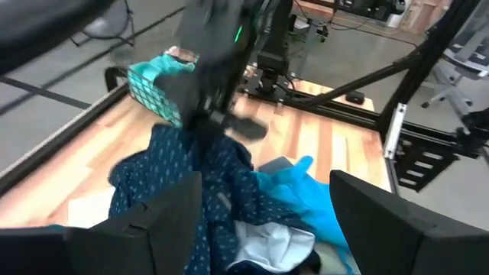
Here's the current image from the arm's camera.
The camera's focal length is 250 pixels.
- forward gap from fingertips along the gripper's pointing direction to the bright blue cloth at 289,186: 311 millimeters.
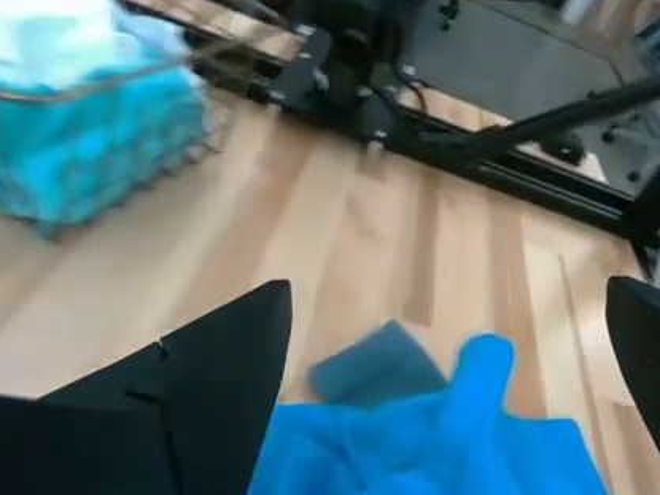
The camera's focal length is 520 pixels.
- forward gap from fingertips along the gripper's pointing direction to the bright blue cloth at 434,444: 92 millimeters.
